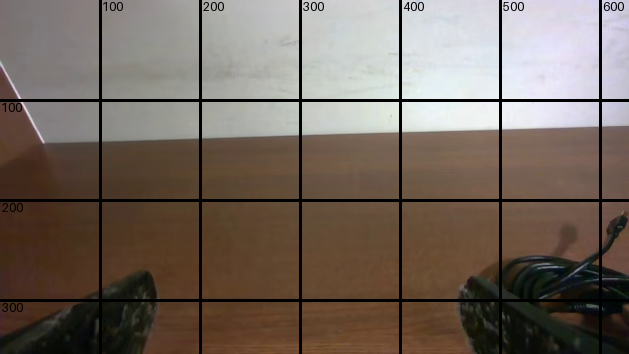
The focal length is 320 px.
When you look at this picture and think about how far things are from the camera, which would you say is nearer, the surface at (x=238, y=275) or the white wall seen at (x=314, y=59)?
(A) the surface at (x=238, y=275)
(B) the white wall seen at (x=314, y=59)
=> A
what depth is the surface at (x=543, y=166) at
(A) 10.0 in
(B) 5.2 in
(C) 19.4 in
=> C
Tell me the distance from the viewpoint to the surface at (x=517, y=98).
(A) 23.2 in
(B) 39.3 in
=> A
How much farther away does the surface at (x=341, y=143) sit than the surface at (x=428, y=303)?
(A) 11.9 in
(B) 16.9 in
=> A
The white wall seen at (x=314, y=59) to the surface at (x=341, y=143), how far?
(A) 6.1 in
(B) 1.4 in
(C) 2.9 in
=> A
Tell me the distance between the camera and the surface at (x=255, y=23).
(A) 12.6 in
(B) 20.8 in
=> B
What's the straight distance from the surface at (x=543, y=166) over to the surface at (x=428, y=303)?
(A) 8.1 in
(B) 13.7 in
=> B
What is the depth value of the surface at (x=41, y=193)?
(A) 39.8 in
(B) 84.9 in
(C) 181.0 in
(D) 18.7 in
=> D
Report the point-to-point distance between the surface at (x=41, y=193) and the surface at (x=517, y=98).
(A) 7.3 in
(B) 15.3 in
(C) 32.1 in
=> C
